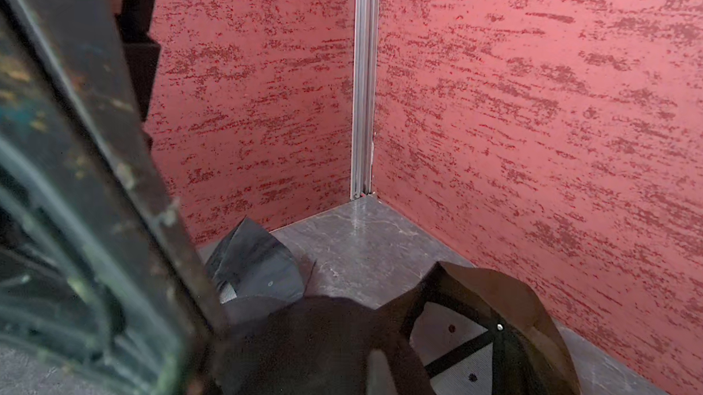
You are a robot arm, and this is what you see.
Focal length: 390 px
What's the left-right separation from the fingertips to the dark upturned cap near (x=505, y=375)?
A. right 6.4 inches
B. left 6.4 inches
A
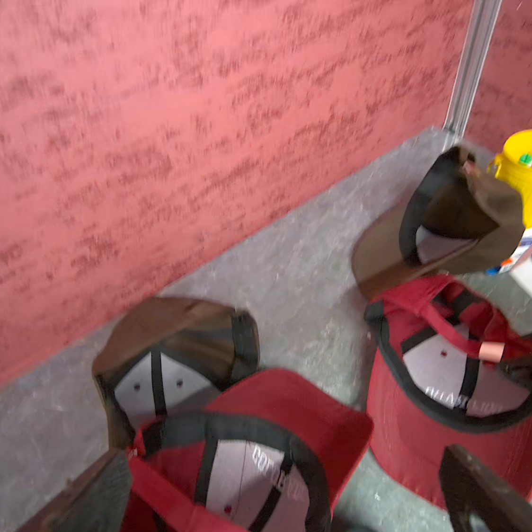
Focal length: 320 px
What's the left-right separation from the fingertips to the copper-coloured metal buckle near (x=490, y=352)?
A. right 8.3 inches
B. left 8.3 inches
A
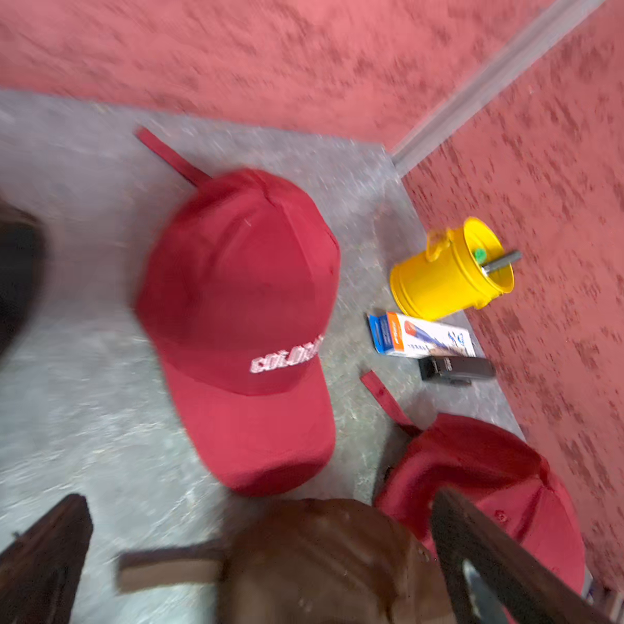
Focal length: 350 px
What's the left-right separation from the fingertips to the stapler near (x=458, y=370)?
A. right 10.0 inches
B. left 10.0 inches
A
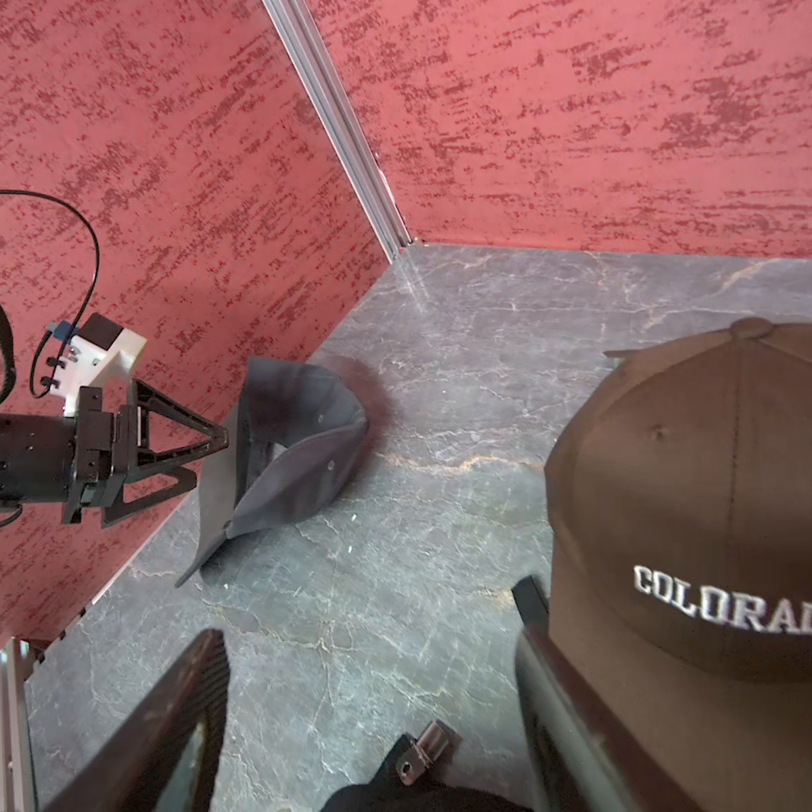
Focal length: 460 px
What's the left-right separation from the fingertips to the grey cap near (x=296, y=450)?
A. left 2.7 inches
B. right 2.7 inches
A
